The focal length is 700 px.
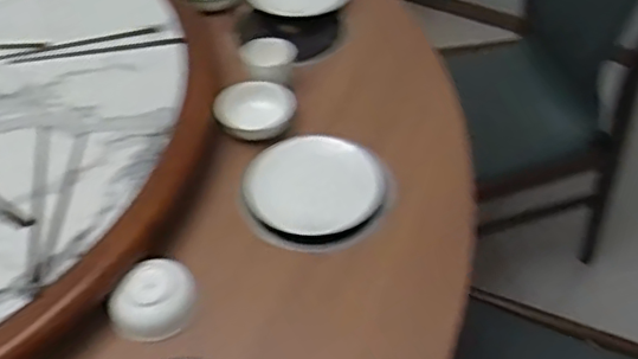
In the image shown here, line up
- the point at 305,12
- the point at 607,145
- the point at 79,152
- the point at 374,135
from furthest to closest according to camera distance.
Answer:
the point at 607,145
the point at 305,12
the point at 374,135
the point at 79,152

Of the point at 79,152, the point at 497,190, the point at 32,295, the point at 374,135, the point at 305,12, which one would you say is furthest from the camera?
the point at 497,190

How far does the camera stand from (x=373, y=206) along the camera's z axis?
1.019 meters

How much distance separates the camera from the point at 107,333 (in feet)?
2.976

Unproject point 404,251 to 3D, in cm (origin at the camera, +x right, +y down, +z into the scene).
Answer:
(13.1, 11.1, 107.5)

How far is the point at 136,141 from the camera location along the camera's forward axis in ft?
3.419

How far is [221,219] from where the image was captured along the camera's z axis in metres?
1.086

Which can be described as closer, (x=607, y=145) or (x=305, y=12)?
(x=305, y=12)

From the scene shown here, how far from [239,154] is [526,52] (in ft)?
2.894

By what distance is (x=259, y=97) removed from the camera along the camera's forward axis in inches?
45.12

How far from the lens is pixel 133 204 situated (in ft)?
3.142

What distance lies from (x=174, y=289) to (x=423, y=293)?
0.384 m

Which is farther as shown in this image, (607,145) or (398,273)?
(607,145)

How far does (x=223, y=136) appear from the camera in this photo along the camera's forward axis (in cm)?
111.6

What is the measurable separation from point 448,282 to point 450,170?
0.175m

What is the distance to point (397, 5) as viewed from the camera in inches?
53.49

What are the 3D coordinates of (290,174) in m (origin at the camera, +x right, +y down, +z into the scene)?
(-0.042, -0.007, 1.022)

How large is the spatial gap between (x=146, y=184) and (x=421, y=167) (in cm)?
42.3

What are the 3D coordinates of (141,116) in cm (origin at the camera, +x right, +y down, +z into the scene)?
(-27.5, -9.7, 108.5)

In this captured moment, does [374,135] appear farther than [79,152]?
Yes

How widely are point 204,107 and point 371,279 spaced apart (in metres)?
0.378

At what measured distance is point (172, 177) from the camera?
1.042 m

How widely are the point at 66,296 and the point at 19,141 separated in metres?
0.303
